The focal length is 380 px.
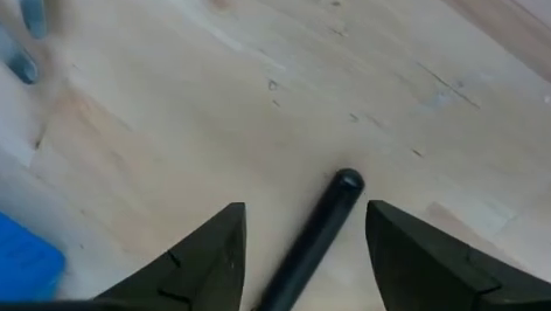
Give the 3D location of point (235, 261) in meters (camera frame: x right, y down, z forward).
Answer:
(-0.009, 0.024, 0.087)

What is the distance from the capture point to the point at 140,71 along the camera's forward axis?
12.4 cm

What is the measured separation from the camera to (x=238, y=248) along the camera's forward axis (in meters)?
0.090

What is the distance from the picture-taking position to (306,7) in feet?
0.347

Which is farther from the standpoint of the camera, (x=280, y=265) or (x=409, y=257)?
(x=280, y=265)

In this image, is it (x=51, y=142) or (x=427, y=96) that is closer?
(x=427, y=96)

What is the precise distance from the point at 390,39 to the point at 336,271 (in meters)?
0.076

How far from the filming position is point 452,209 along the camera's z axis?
11.3 centimetres

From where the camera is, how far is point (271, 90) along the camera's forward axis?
11.6cm

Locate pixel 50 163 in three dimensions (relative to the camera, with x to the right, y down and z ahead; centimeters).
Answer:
(-8.6, 0.3, 14.6)

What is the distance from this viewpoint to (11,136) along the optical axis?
0.146 meters

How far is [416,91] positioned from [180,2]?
0.240 ft

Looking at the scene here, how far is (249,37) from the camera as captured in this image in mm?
112

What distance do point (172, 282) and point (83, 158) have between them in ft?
0.317

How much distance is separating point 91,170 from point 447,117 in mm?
123

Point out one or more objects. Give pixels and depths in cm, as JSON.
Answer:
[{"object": "dark-handled brush", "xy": [304, 258], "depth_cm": 12.2}]

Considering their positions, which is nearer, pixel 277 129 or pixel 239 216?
pixel 239 216

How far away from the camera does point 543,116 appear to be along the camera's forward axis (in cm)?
9.9
